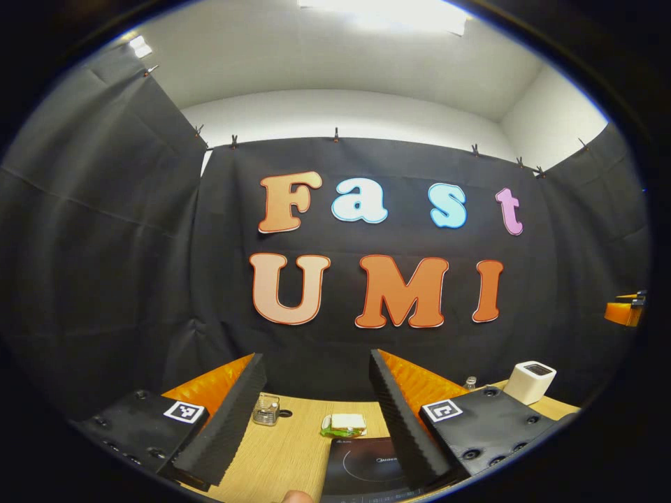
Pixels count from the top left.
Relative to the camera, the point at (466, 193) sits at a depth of 889 mm.
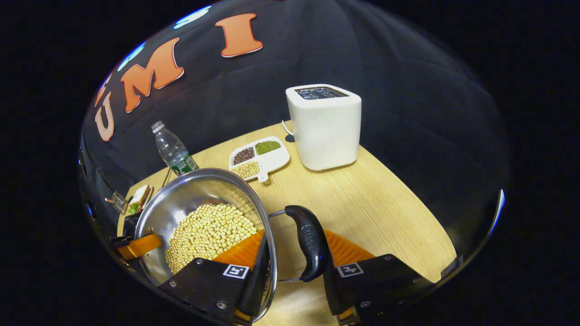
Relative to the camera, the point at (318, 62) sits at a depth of 470 mm.
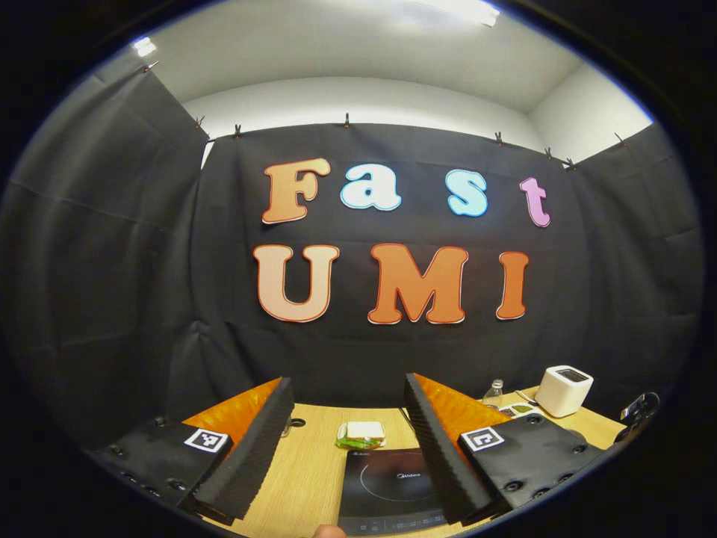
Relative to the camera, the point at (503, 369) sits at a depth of 765 mm.
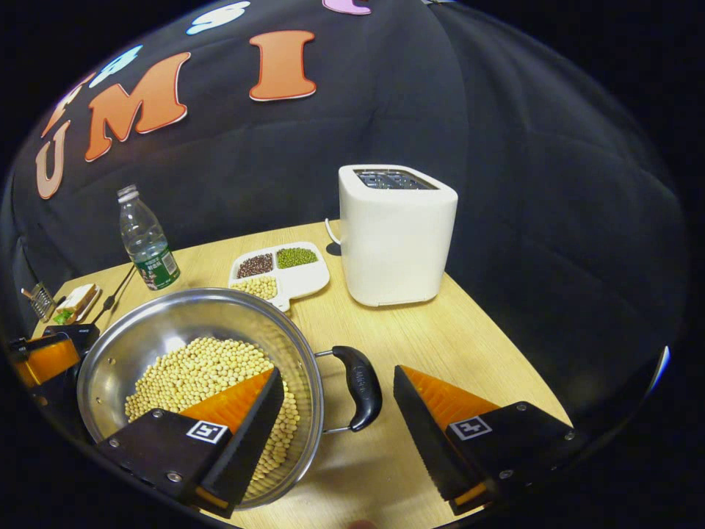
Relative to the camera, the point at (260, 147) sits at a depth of 473 mm.
